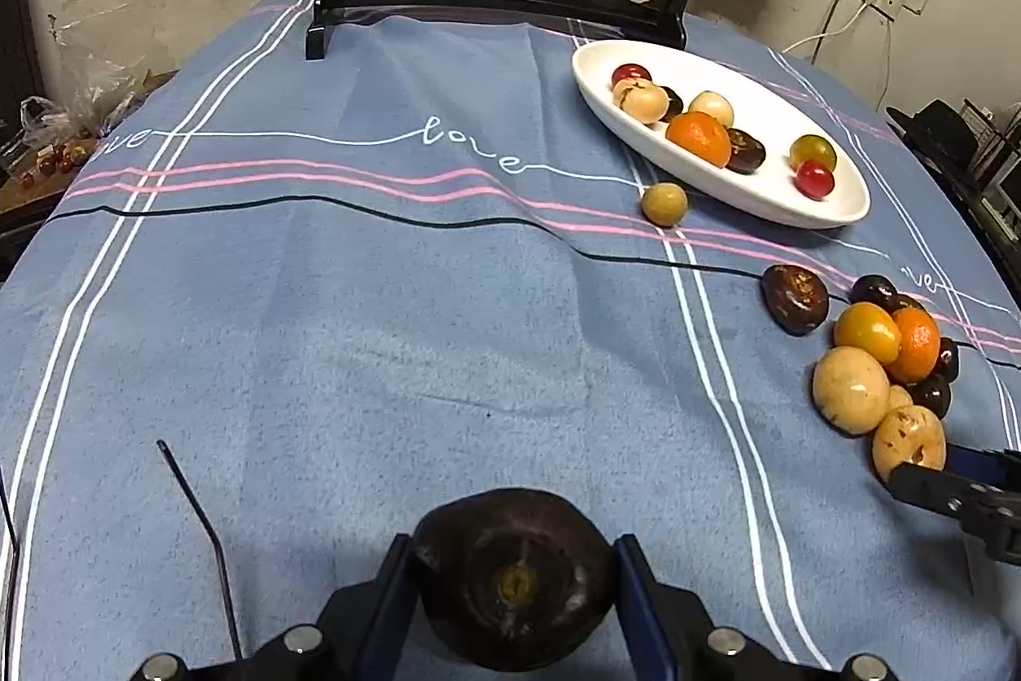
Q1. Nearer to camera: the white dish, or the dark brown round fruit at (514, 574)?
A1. The dark brown round fruit is closer.

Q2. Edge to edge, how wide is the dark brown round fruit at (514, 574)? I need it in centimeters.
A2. Close to 4.4 cm.

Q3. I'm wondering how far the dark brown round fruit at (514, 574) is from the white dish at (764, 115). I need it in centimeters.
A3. The distance is about 46.9 cm.

